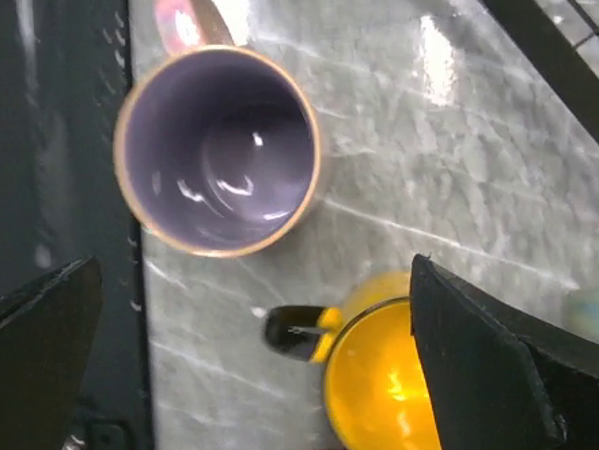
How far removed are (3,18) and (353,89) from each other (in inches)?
9.26

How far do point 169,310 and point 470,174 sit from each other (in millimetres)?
206

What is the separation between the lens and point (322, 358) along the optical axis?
25.9cm

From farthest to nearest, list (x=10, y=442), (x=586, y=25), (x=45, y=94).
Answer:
(x=45, y=94)
(x=586, y=25)
(x=10, y=442)

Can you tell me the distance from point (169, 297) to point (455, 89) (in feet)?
0.72

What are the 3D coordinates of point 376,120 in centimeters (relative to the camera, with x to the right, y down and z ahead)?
(4.6, -6.3, 32.1)

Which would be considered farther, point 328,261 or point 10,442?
point 328,261

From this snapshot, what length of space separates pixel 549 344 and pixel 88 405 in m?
0.34

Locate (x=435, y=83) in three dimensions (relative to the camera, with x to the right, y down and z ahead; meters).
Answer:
(0.080, -0.083, 0.315)

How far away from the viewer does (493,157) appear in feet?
1.04

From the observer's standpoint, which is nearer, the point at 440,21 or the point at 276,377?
the point at 440,21

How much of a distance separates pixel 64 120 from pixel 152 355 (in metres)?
0.17

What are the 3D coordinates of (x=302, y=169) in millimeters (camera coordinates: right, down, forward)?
(1, -34, 328)

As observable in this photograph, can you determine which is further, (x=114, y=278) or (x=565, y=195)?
(x=114, y=278)

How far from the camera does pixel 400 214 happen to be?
325 millimetres

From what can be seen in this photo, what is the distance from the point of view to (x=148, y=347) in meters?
0.35

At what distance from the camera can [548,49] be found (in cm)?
26.6

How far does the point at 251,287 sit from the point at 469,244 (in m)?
0.14

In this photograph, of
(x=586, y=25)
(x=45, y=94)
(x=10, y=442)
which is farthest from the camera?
(x=45, y=94)

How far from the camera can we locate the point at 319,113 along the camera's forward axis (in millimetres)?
324

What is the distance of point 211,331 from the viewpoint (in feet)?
1.13

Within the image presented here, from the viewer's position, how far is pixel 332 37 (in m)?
0.32

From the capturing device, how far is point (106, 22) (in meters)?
0.33
